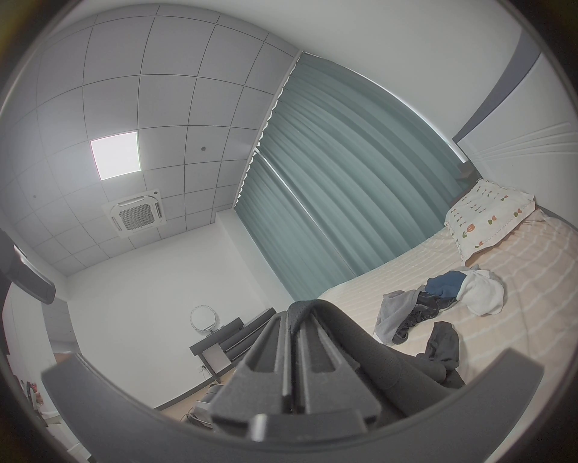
The z-distance from the camera to the spot at [248, 238] is 3.4 m.
The z-distance from the camera to the spot at [404, 196] is 1.3 m.
The z-distance from the camera to the spot at [190, 296] is 2.6 m.
The z-distance from the camera to the spot at [314, 156] is 1.8 m.
